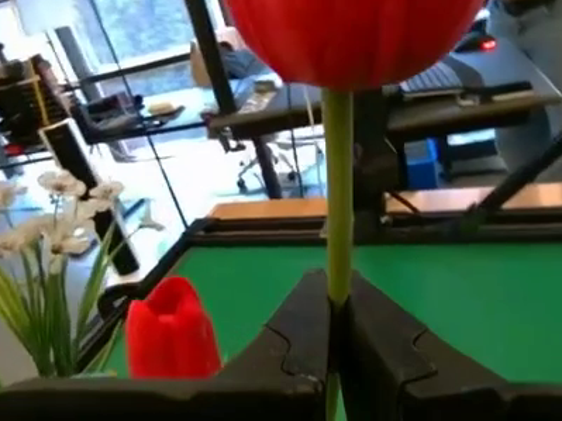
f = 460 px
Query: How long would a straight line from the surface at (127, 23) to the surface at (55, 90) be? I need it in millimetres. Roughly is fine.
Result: about 1245 mm
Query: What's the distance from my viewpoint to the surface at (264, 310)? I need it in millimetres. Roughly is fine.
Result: about 687 mm
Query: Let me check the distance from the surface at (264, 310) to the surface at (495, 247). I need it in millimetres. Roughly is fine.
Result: about 362 mm
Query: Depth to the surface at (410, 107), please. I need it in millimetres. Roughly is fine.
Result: about 1085 mm
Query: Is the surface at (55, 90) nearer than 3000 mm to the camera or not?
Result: yes
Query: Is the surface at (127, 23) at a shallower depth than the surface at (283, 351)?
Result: no
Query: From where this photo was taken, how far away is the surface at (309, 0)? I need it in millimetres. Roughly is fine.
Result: about 62 mm
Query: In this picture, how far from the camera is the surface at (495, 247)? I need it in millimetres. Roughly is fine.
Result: about 685 mm
